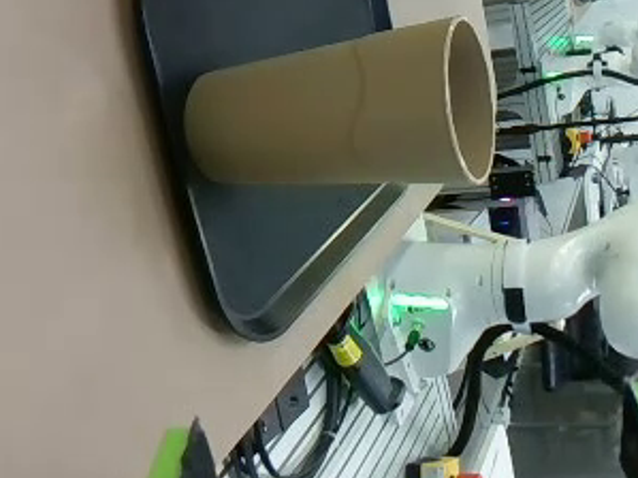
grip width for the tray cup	7.3 cm
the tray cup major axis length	17.1 cm
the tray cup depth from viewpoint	37.7 cm
